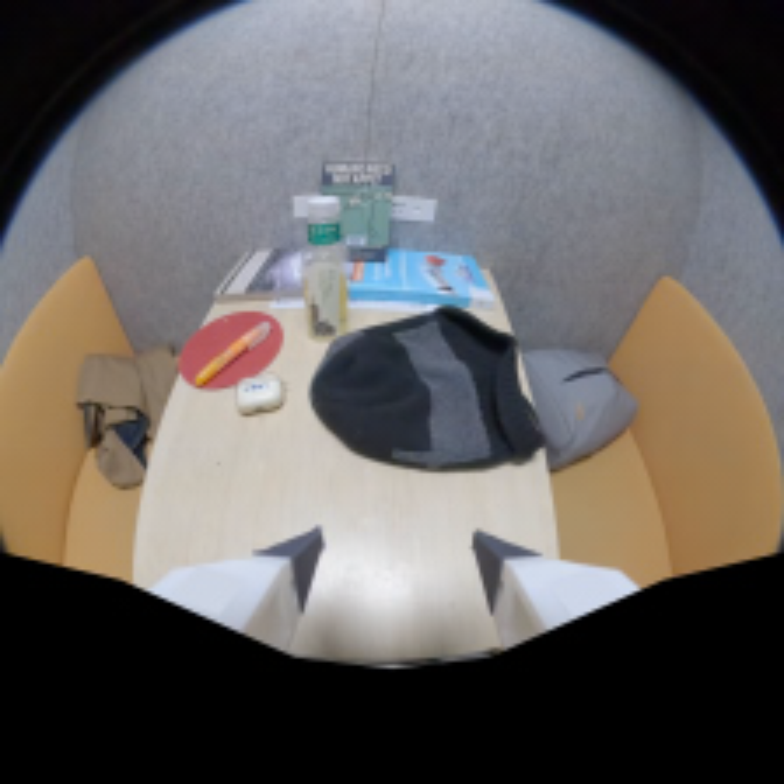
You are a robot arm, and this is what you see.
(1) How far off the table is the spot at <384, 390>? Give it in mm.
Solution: 33
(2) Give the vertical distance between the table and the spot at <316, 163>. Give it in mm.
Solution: 225
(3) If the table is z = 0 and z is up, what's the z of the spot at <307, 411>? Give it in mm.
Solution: 0
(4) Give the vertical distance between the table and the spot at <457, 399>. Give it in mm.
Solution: 24
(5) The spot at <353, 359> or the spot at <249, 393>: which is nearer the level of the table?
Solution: spot at <249, 393>
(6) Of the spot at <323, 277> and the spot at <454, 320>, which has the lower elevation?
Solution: spot at <454, 320>
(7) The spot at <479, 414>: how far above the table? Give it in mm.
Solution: 29
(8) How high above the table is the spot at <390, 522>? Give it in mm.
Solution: 0
